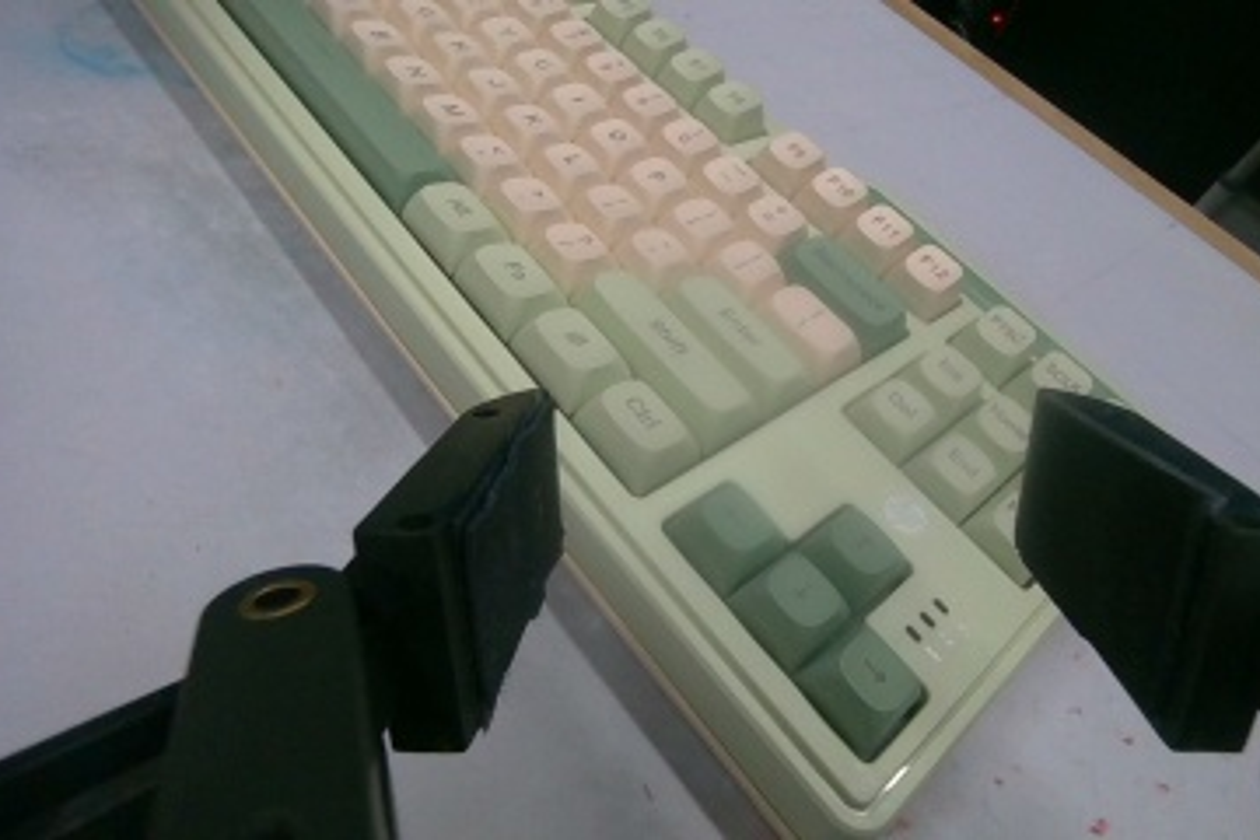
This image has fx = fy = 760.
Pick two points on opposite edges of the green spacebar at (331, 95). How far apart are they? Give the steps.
True size ≈ 1.7 cm
Opposite edges: (314, 110), (362, 70)
Size in pixels = √((362 − 314)² + (110 − 70)²) = 62 px
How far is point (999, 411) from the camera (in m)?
0.186
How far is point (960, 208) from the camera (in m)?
0.328
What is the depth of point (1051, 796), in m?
0.165
